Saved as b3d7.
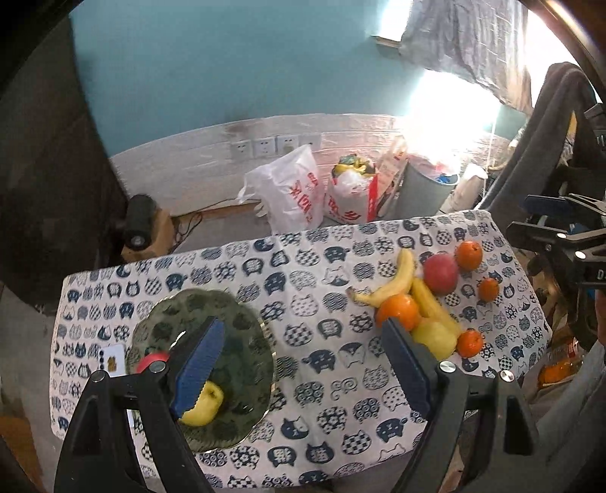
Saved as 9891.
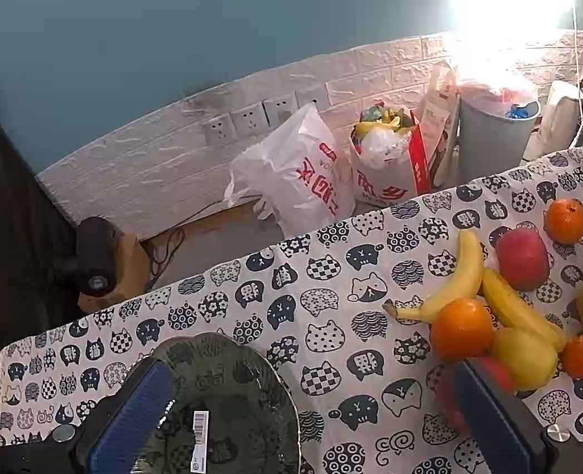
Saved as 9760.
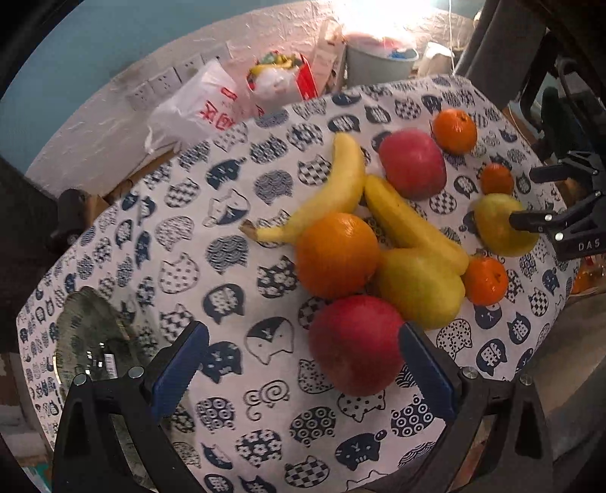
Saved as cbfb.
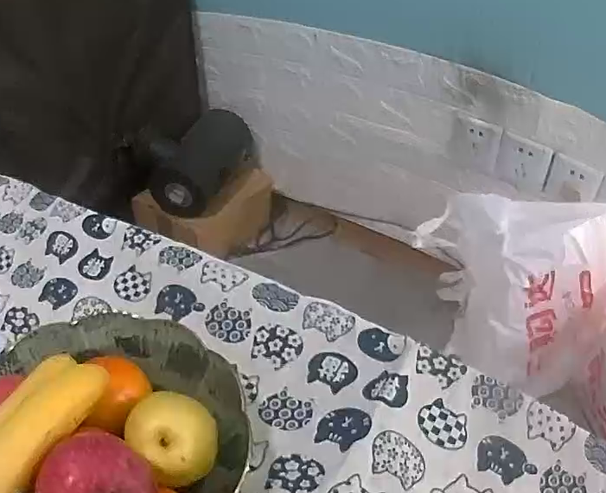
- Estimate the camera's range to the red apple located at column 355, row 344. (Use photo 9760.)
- roughly 12.9 cm
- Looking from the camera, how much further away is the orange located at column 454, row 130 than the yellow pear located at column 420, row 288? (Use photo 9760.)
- roughly 6.2 cm
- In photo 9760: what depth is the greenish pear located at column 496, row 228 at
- roughly 17.2 cm
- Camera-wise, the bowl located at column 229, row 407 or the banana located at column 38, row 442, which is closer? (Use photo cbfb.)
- the banana
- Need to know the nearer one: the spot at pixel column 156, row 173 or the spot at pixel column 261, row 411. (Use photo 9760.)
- the spot at pixel column 261, row 411
